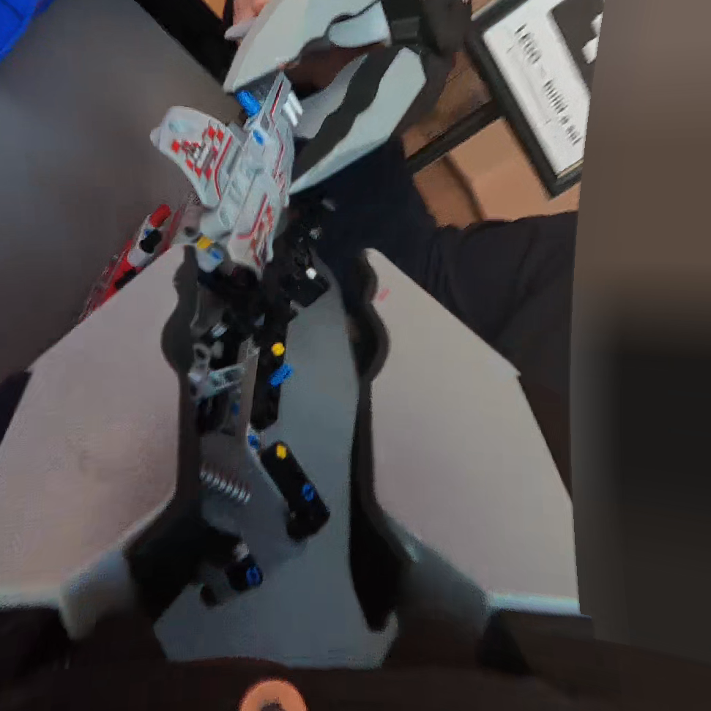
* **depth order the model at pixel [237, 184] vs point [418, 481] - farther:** the model at pixel [237, 184]
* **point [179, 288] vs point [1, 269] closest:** point [179, 288]
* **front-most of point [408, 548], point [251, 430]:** point [408, 548]
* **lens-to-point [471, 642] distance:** 7.0 cm
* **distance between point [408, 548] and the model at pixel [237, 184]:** 13.8 cm
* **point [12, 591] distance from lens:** 6.1 cm
